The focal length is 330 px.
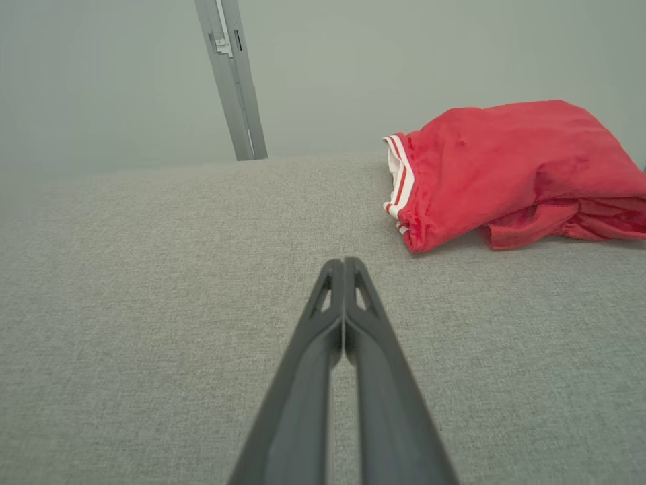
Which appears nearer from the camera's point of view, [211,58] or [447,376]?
[447,376]

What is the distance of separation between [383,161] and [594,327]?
26.4 cm

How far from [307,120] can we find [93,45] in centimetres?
38.4

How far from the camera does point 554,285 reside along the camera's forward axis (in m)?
0.226

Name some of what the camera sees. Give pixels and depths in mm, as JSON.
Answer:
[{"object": "garment", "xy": [521, 172], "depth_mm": 239}]

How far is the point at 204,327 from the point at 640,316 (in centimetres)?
28.8

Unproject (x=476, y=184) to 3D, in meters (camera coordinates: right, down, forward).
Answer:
(0.118, -0.044, 0.249)

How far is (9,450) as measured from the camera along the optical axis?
6.47 inches

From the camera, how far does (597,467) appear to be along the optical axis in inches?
5.69

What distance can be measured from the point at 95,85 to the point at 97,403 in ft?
2.032

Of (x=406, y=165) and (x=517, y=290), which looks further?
(x=406, y=165)

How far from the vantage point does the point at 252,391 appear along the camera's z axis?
186 millimetres

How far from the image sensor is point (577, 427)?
15.8 centimetres

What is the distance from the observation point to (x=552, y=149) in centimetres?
24.4

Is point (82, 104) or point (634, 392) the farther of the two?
point (82, 104)

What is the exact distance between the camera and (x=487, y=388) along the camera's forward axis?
6.93 inches

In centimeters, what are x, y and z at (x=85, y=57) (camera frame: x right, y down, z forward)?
(-41.1, -31.9, 56.0)

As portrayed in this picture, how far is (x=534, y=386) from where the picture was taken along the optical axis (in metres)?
0.175
